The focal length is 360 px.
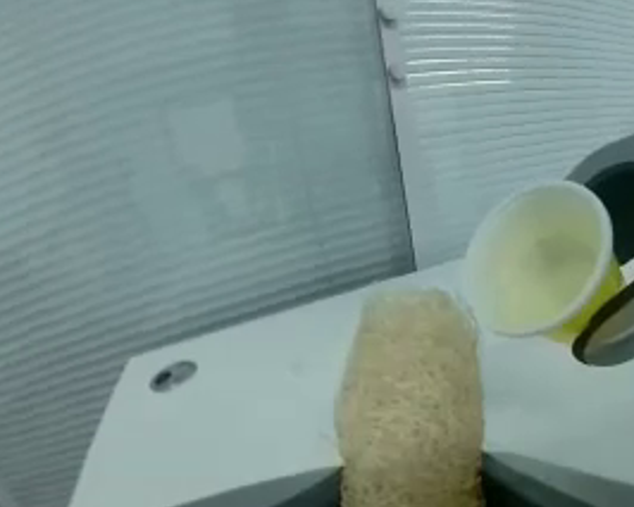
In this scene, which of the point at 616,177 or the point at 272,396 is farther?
the point at 272,396

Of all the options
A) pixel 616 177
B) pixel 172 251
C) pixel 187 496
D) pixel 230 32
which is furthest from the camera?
pixel 172 251

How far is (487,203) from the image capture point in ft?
2.094

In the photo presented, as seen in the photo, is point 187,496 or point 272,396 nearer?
point 187,496

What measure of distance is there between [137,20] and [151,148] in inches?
7.47

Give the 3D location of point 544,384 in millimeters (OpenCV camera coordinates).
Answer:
(202, 120, 268)

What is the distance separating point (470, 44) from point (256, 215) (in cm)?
47.6

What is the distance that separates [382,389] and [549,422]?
237 mm

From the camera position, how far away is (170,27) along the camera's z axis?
0.483m

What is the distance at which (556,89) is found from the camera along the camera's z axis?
599mm

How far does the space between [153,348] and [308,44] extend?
54.6 cm

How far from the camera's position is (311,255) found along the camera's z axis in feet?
2.003

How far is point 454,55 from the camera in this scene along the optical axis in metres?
0.554

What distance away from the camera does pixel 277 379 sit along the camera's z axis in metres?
0.396

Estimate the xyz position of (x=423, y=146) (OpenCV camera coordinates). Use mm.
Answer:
(176, -188, 588)

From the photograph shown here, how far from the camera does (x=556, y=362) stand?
0.939 ft

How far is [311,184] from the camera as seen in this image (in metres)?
0.580
